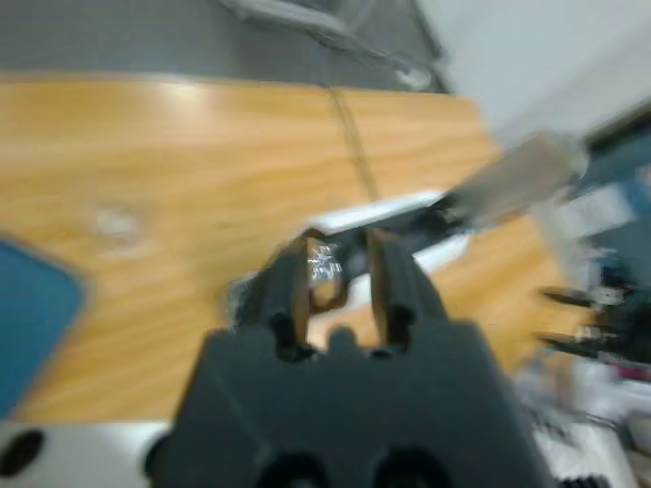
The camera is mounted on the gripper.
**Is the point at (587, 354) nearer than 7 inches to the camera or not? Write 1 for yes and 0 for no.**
0

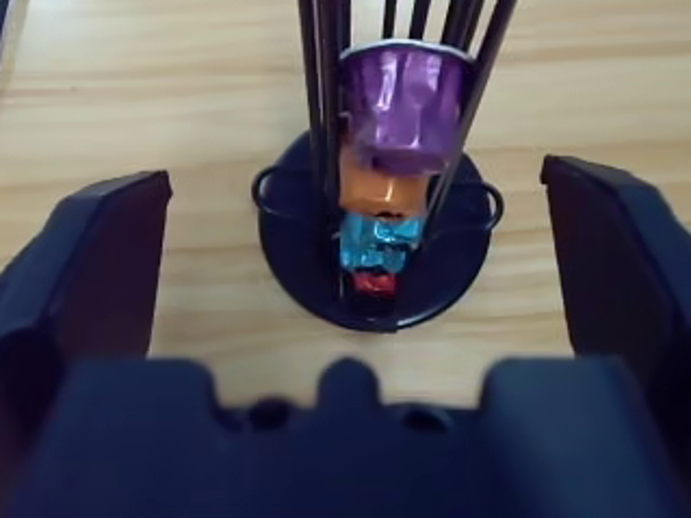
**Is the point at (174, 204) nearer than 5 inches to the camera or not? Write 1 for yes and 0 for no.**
0

